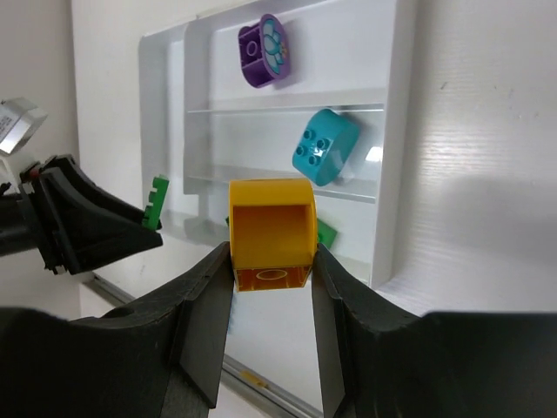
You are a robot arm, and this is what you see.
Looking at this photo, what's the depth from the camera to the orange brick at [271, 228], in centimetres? Approximately 13.2cm.
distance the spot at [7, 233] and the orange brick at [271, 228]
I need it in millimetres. I'd say 291mm.
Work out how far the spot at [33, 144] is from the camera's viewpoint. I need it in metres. Around 0.694m.
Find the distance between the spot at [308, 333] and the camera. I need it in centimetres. About 37.7cm from the camera.
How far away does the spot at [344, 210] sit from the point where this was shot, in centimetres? 32.8cm from the camera.
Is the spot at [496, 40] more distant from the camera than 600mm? No
